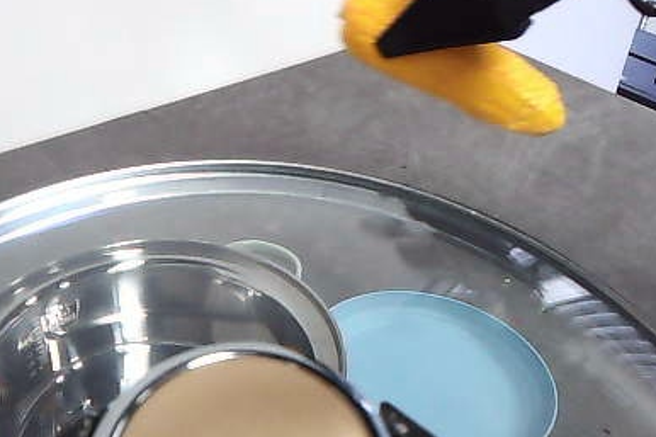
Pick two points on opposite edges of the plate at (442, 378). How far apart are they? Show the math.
True size ≈ 19.5 cm
Opposite edges: (339, 303), (550, 429)
Size in the image = √((550 − 339)² + (429 − 303)²) = 246 px
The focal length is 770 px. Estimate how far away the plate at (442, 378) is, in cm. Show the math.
Distance = focal length × true size / size in the image = 770 × 19.5 / 246 = 61.0 cm
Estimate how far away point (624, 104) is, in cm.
101.4
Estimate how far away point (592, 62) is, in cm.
164.0
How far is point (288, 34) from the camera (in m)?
1.084
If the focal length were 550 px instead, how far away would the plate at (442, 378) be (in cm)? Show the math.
Distance = focal length × true size / size in the image = 550 × 19.5 / 246 = 43.6 cm
